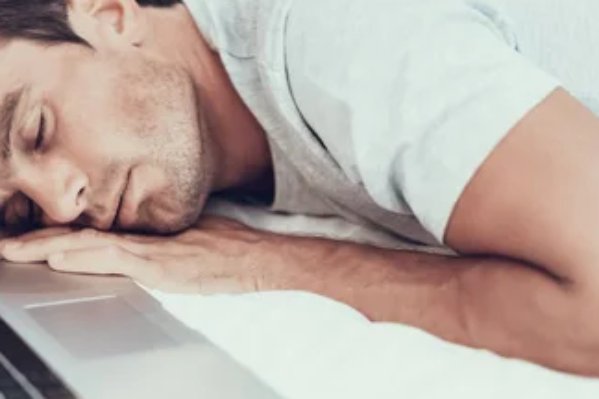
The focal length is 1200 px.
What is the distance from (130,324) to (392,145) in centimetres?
24

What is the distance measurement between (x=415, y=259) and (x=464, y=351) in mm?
173

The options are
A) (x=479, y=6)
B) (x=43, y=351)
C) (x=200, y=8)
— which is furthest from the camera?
(x=200, y=8)

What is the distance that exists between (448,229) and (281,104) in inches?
8.0

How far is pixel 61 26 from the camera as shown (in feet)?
3.84

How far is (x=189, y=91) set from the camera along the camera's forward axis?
1175mm

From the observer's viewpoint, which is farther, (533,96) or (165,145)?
(165,145)

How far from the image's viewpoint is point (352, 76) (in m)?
0.95

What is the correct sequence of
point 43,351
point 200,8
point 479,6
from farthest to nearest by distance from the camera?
point 200,8 → point 479,6 → point 43,351

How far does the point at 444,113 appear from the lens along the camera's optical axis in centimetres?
90

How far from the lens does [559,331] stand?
87 cm

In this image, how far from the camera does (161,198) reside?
1147 millimetres

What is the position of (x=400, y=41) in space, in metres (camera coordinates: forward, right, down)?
(0.93, 0.08, -0.12)

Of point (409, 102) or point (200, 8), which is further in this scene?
point (200, 8)

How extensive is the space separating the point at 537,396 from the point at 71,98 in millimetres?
536

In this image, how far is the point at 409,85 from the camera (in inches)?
35.9

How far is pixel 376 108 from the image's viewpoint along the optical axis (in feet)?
3.06

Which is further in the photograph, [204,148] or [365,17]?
[204,148]

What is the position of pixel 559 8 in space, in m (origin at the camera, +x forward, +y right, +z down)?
(1.12, 0.24, -0.18)

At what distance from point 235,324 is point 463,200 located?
0.20m

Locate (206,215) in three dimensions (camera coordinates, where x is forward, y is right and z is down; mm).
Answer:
(1311, -102, 17)

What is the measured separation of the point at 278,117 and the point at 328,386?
15.0 inches

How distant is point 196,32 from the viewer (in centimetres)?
123
